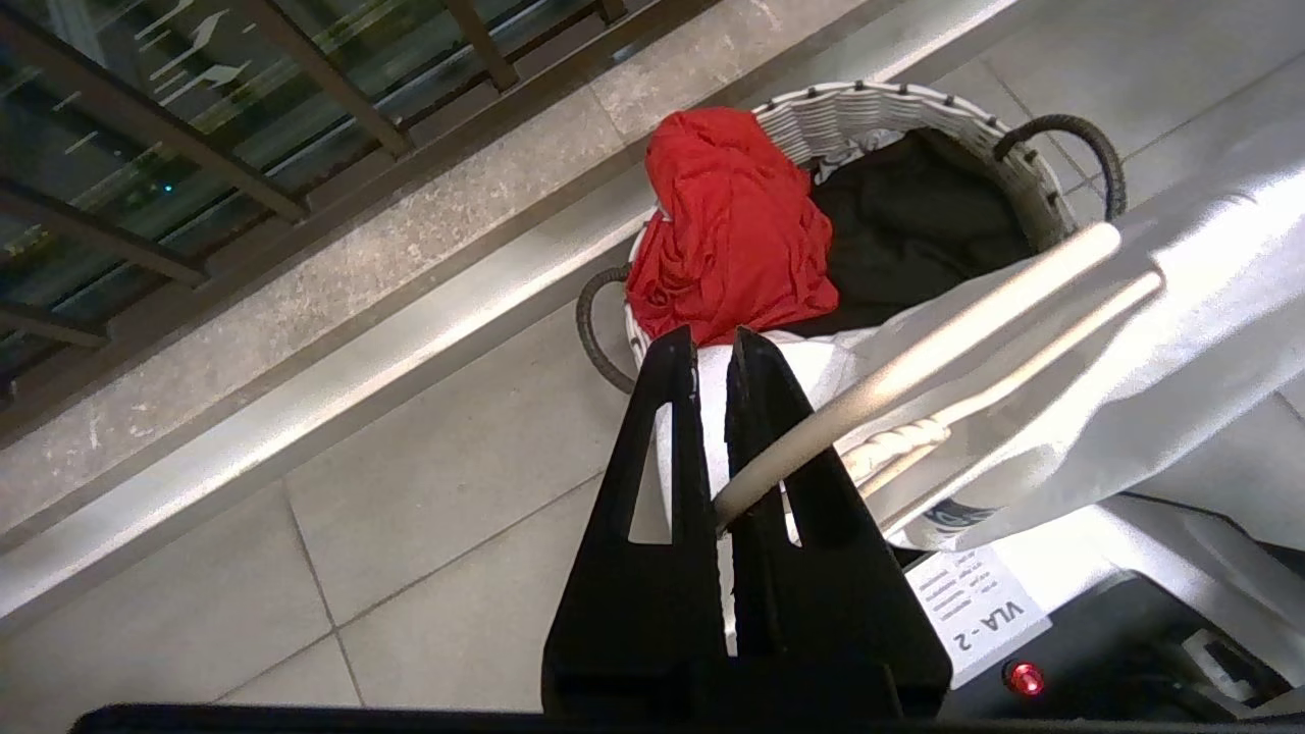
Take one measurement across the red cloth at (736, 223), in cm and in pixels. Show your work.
Actual span ~ 15.6 cm
Endpoints: (648, 232), (824, 216)
Span in the image = sqrt((824 - 648)**2 + (232 - 216)**2) = 177 px
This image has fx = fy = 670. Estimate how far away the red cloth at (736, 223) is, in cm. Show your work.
Depth = focal length * actual span / span in the image = 670 * 15.6 / 177 = 59.1 cm
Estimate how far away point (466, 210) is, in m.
0.711
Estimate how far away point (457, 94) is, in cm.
68.1
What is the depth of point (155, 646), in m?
0.956
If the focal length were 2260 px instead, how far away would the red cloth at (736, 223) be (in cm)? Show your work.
Depth = focal length * actual span / span in the image = 2260 * 15.6 / 177 = 199.2 cm
